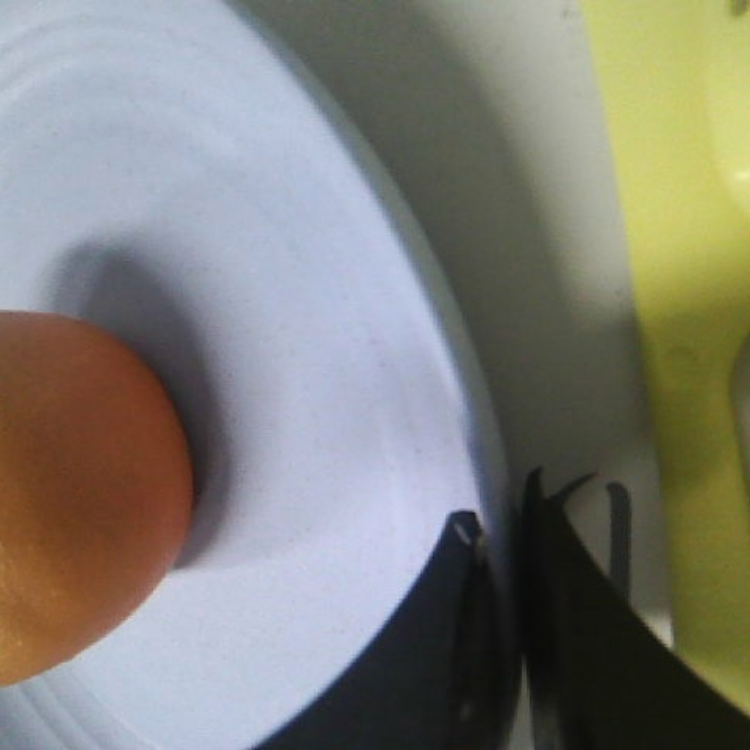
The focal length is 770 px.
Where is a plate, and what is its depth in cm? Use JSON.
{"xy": [196, 203], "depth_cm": 15.2}
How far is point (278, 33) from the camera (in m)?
0.15
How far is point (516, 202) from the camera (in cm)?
12.9
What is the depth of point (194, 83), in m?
0.15
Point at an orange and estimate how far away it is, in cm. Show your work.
Position in the image: (92, 446)
Endpoints: (94, 327), (94, 641)
Apparent size = 641 − 327 = 314 px
Real size ≈ 6.0 cm
Distance from the camera = focal length × real size ÷ apparent size = 770 × 6.0 ÷ 314 = 14.7 cm
